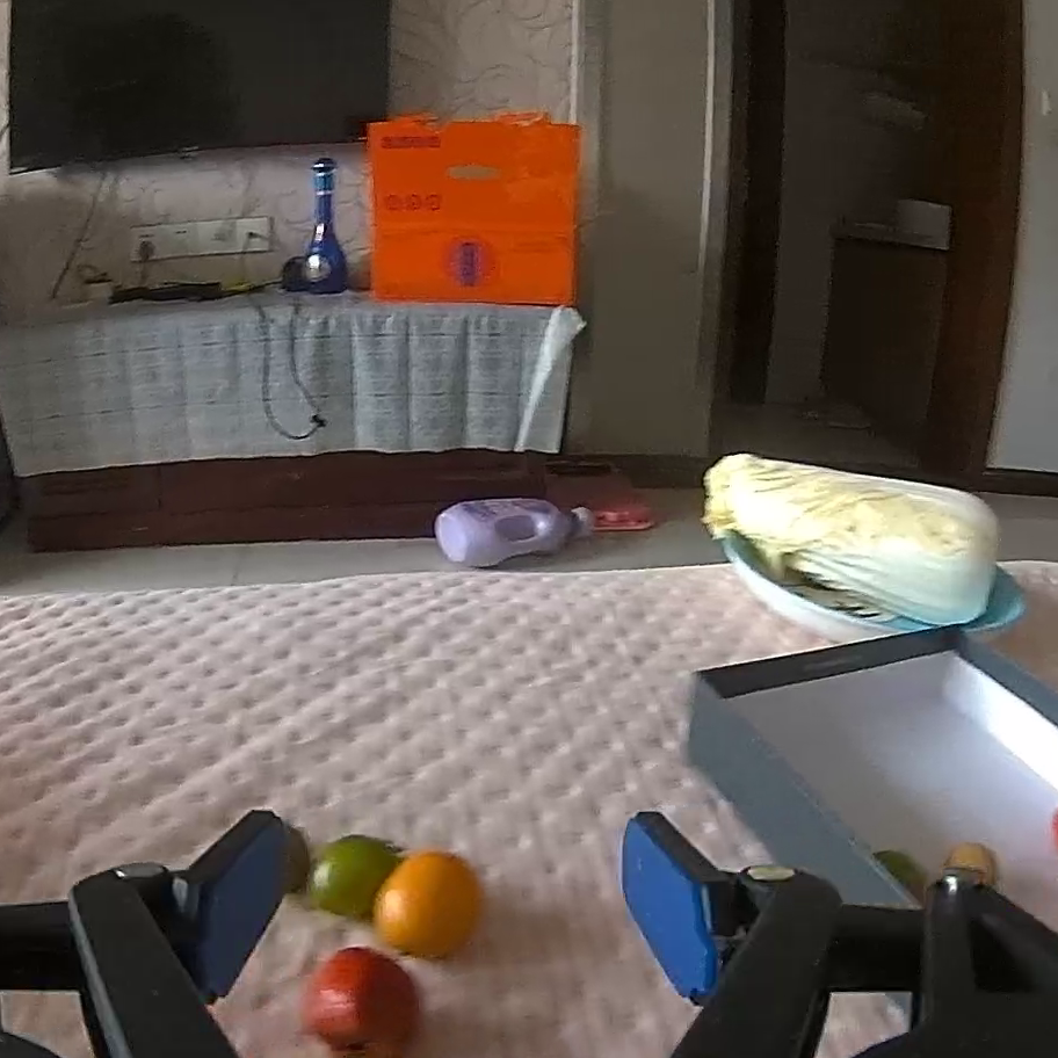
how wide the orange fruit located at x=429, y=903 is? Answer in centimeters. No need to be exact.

3 centimeters.

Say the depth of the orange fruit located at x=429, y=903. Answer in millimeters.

266 millimeters.

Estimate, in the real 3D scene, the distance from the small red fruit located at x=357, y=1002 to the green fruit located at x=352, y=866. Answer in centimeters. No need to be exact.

6 centimeters.

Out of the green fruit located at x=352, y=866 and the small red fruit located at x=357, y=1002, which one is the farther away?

The green fruit.

